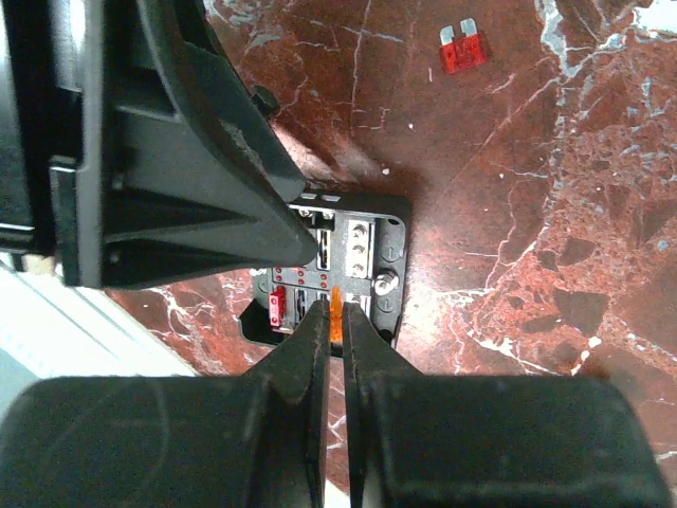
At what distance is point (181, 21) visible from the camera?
131 millimetres

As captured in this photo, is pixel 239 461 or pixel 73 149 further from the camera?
pixel 73 149

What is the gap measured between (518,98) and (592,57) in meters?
0.030

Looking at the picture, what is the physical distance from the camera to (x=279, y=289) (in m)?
0.223

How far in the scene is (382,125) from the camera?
20.0 cm

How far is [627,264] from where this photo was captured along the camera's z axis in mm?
195

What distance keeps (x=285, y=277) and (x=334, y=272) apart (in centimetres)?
2.9

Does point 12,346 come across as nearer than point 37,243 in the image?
No

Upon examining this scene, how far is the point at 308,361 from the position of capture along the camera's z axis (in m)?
0.088

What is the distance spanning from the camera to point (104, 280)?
0.413ft

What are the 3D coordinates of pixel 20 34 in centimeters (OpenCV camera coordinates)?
(-7.2, -5.0, 9.2)

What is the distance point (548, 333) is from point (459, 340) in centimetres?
4.6

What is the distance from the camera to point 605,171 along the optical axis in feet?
0.596

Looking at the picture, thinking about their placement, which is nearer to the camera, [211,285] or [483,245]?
[483,245]

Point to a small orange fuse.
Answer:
[337, 305]

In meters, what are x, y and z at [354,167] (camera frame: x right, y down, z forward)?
(0.007, -0.046, 0.212)

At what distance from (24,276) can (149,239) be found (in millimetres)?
259

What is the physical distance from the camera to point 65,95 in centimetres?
10.4
